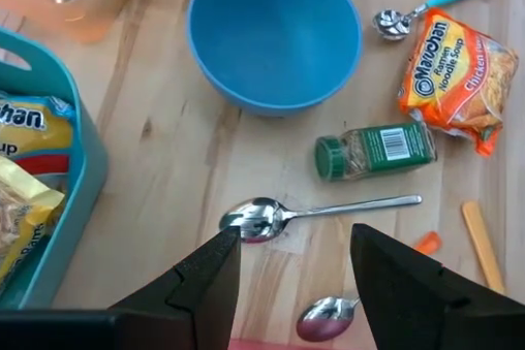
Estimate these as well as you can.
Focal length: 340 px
> Suppose the orange ramen pack @ 455,57 was accidentally set down in the steel spoon @ 264,217's spot. To return it, should it go right or left in this view? Format: JSON
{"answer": "right"}
> Would the orange ramen pack @ 455,57 sit on the right once the photo is rotated through 180 degrees? Format: JSON
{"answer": "no"}
> Suppose the image is a map with north at the top. Is the steel spoon @ 264,217 north of the orange ramen pack @ 455,57? Format: JSON
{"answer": "no"}
